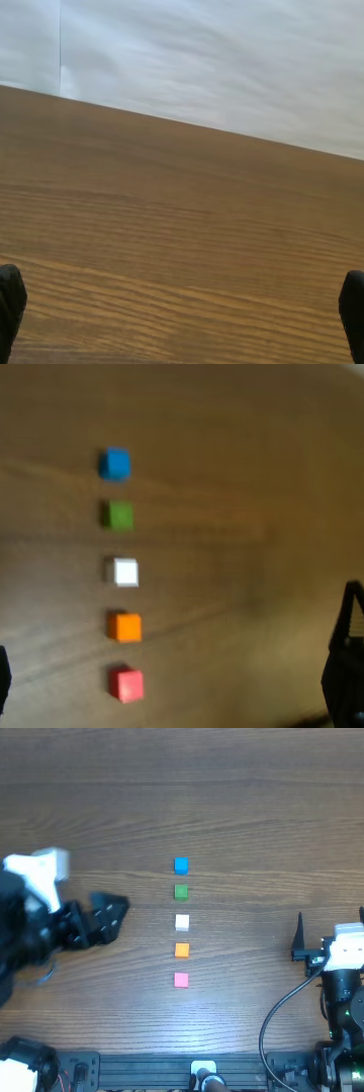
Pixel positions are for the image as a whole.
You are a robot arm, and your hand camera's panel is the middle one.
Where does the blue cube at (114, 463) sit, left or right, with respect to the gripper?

left

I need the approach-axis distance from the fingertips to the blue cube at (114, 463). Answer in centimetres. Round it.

29

